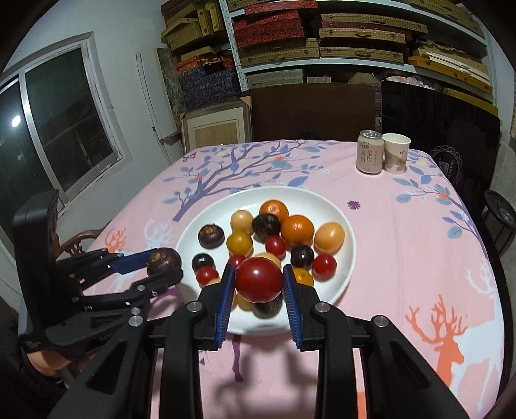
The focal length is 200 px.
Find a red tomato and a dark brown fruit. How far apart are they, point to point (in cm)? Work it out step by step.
Red tomato: at (258, 281), depth ~ 10.8 cm
Dark brown fruit: at (210, 236), depth ~ 30.0 cm
Difference across the image ~ 7.6 cm
Depth difference = 30.0 - 10.8 = 19.2 cm
Distance = sqrt(difference across the image**2 + depth difference**2) = sqrt(7.6**2 + 19.2**2) = 20.6 cm
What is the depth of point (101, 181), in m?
1.016
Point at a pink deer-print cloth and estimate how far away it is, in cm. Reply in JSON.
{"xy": [423, 271], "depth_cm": 20.1}
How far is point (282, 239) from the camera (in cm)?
26.9
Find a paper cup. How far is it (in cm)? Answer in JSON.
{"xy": [400, 150], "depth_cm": 33.6}
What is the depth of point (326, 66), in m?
0.936
